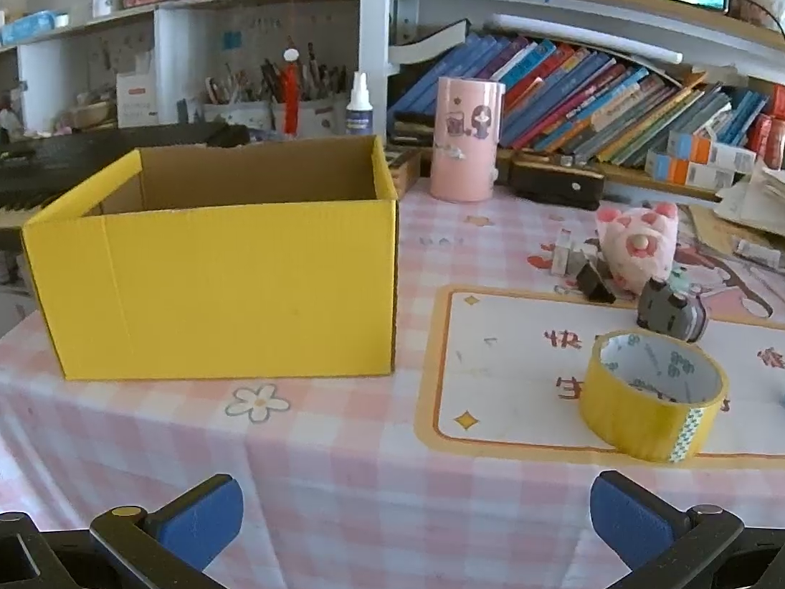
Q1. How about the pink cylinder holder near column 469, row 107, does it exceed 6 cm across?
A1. yes

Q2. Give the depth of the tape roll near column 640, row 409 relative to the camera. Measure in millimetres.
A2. Depth: 278 mm.

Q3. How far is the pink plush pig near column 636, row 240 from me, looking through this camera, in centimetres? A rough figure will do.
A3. Its depth is about 44 cm.

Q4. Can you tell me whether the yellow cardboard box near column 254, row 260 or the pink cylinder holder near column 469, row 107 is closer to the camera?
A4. I'd say the yellow cardboard box.

